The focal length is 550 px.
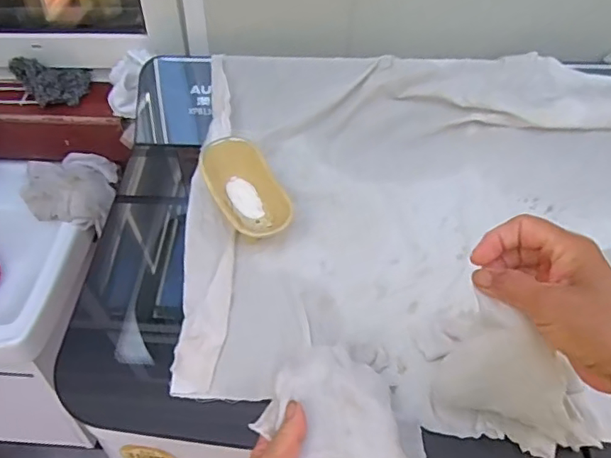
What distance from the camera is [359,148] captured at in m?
0.725

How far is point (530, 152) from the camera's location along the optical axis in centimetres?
72.8

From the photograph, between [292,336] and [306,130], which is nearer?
[292,336]

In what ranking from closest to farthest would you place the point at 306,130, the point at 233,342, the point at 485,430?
1. the point at 485,430
2. the point at 233,342
3. the point at 306,130

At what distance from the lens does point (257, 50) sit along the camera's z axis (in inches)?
31.69

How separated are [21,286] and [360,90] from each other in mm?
666

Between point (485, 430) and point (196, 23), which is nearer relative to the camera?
point (485, 430)

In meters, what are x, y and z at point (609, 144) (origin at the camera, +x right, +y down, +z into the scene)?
(0.384, -0.107, 0.727)

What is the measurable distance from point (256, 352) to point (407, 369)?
149 millimetres

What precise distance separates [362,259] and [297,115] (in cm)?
24.6

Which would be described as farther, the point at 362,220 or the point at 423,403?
the point at 362,220

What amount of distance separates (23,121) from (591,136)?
0.844 metres

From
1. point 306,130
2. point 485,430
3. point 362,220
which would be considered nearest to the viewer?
point 485,430

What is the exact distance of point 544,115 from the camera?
0.746 m

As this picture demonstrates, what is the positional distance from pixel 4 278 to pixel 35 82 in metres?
0.346

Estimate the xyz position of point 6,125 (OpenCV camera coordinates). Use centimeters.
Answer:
(-51.7, -17.9, 92.4)

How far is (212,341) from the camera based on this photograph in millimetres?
553

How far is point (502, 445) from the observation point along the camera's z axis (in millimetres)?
501

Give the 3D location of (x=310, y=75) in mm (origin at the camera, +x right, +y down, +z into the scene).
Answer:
(6, -212, 766)

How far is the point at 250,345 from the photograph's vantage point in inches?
21.82

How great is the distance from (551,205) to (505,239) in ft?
1.086

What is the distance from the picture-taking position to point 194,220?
0.659 meters

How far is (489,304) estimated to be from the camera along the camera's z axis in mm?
405
